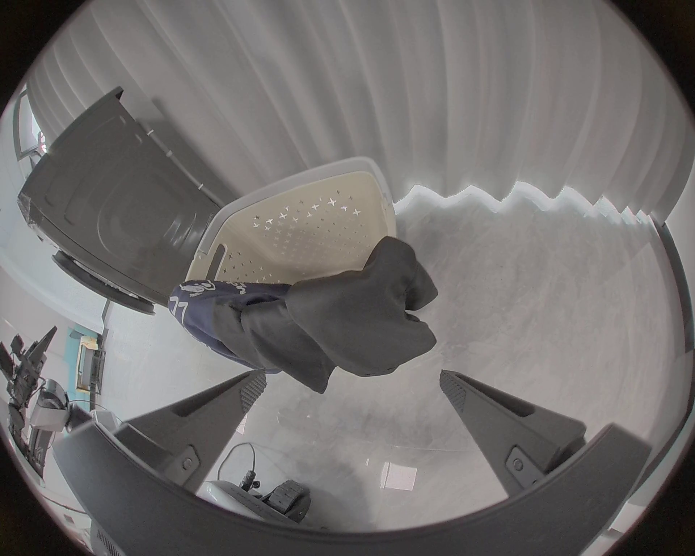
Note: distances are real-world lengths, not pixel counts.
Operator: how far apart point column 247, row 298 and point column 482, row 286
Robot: 55.8 centimeters
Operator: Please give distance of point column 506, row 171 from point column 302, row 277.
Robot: 76.4 centimeters
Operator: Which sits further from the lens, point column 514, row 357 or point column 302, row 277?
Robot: point column 302, row 277
